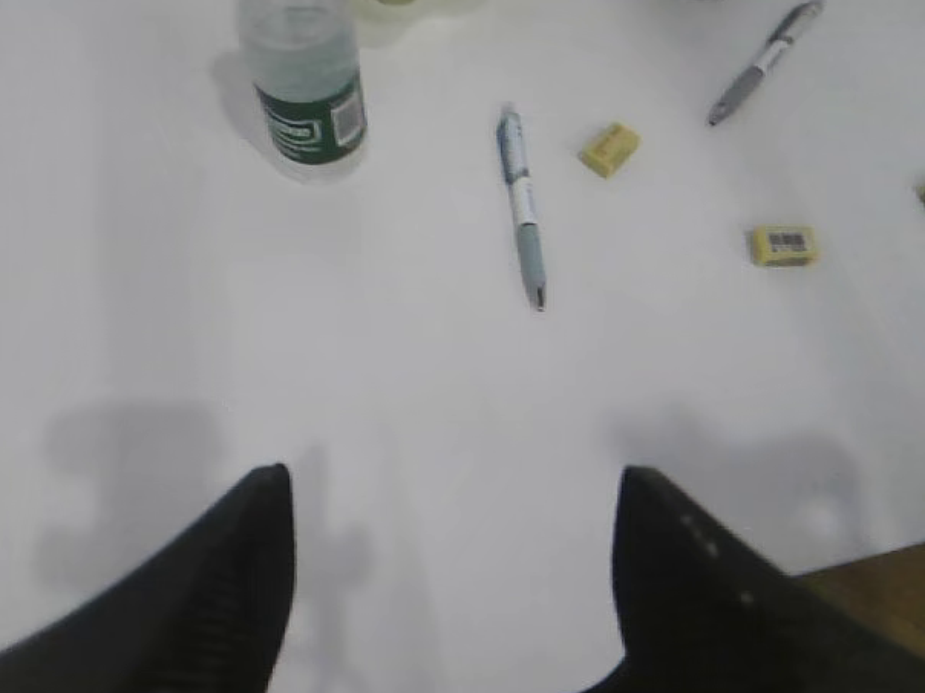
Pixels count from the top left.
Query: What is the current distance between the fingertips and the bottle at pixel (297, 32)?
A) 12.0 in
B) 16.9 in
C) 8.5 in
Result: A
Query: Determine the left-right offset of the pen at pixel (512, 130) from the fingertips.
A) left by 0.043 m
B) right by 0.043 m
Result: B
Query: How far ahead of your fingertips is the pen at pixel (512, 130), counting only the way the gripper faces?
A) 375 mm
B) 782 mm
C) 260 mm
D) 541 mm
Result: A
